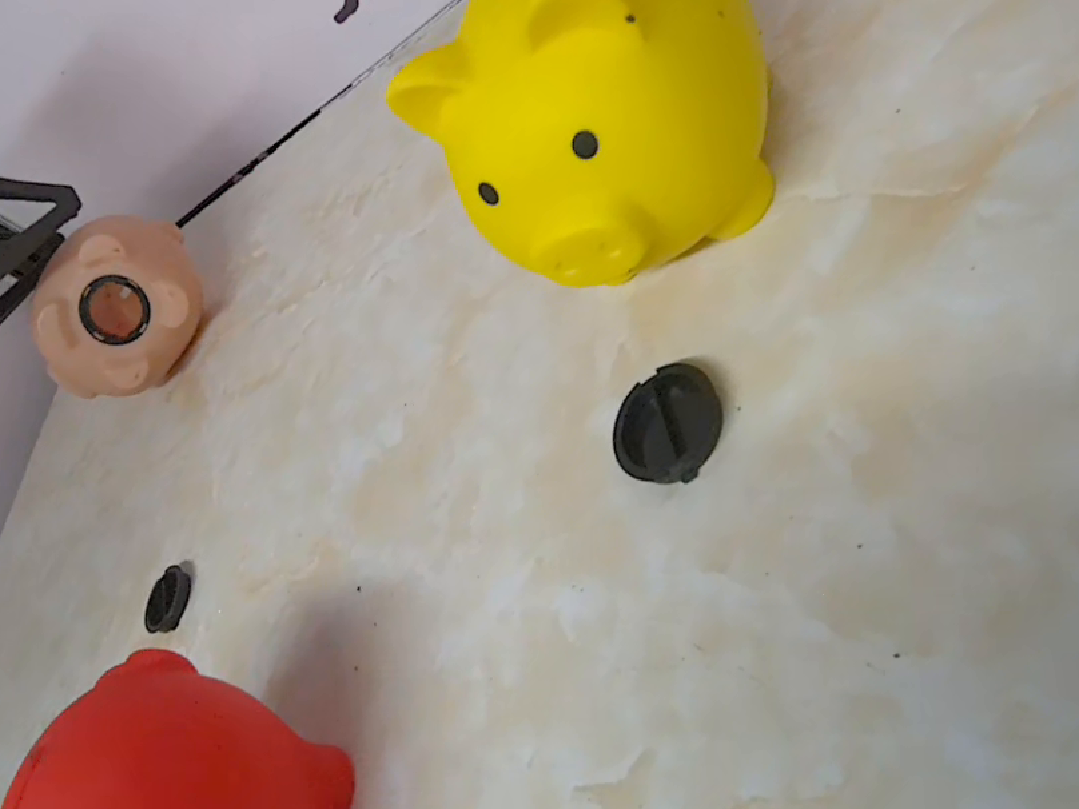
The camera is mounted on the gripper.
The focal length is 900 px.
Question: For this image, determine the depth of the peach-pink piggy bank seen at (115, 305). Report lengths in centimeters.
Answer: 60.7 cm

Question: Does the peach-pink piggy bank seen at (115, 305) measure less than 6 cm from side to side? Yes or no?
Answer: no

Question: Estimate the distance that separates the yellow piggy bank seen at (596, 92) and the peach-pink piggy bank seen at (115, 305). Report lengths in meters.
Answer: 0.449 m

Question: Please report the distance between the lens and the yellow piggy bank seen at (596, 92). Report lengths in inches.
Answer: 9.7 in

